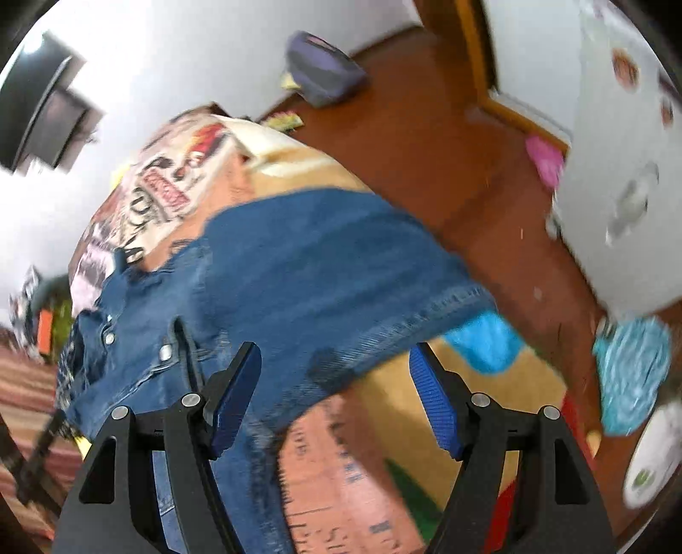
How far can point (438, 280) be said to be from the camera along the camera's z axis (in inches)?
6.43

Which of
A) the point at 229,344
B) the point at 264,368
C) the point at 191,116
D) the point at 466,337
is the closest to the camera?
the point at 466,337

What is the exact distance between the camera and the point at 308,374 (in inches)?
5.85

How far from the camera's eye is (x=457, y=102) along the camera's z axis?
2.623 ft

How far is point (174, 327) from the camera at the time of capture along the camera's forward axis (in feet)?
0.732

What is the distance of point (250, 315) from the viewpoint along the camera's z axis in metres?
0.187

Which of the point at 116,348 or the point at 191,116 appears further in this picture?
the point at 191,116

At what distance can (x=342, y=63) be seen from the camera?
3.193 feet

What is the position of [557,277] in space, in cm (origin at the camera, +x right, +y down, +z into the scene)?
(56.4, -1.1, 47.9)

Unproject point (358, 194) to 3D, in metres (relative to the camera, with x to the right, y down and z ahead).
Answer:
(0.023, -0.076, 0.219)

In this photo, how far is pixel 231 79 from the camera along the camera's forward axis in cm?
102.4

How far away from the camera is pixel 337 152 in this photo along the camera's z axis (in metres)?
0.971

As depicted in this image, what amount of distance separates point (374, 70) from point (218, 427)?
1642 mm

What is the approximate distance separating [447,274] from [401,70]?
1442 millimetres

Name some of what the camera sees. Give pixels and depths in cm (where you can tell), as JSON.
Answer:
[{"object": "jacket", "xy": [277, 277], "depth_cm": 18.7}, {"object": "turquoise cloth", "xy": [631, 375]}, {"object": "white cabinet", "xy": [618, 170]}, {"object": "purple bag", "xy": [319, 72], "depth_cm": 99.0}, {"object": "brown floor", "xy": [447, 149], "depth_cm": 74.7}]

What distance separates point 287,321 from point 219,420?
10.7 centimetres

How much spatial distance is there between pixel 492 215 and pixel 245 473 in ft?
2.479

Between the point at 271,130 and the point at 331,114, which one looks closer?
the point at 271,130
